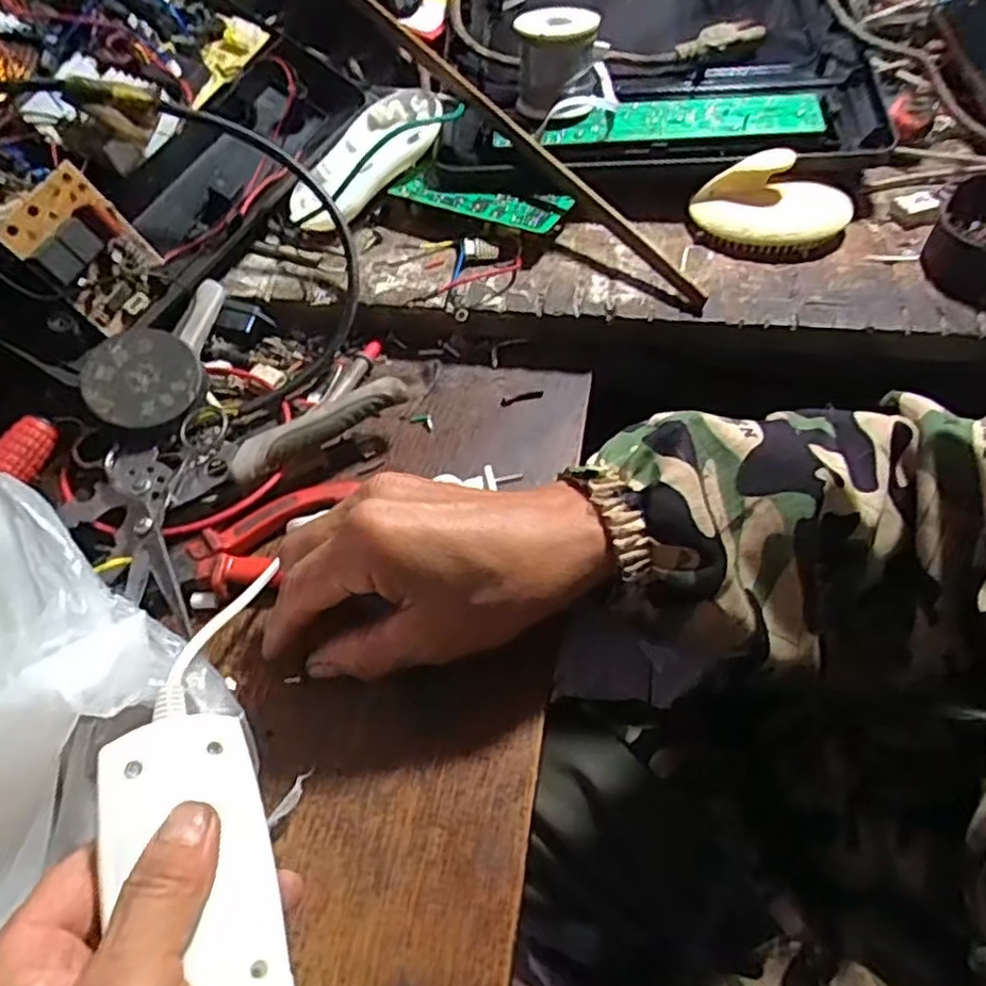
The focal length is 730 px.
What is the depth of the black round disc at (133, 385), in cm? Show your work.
Opposite edges: (78, 379), (202, 379)
True size parallel to the image plane ≈ 6.4 cm
Size in pixels = 202 - 78 = 124 px
Depth = focal length · true size / size in pixels = 730 · 6.4 / 124 = 37.7 cm
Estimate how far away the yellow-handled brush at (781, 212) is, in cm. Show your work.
Opposite edges: (686, 209), (854, 209)
True size parallel to the image plane ≈ 10.1 cm
Size in pixels = 854 - 686 = 168 px
Depth = focal length · true size / size in pixels = 730 · 10.1 / 168 = 43.9 cm
